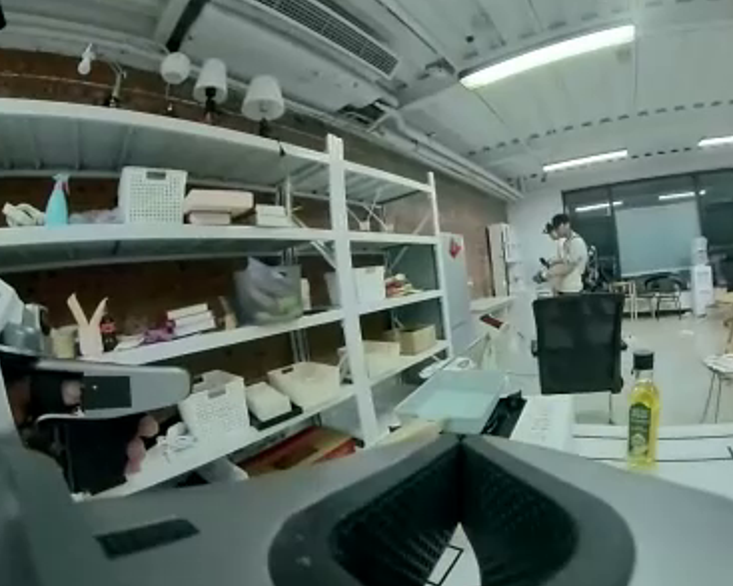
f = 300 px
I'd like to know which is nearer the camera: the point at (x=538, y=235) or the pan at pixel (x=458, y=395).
the pan at pixel (x=458, y=395)
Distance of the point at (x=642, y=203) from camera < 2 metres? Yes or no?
no
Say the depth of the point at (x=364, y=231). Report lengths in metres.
1.948 metres
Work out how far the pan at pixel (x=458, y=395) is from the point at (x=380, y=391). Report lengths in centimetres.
219.8 centimetres
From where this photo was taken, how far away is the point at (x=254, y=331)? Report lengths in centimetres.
133.1 centimetres
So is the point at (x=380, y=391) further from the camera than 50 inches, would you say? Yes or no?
yes
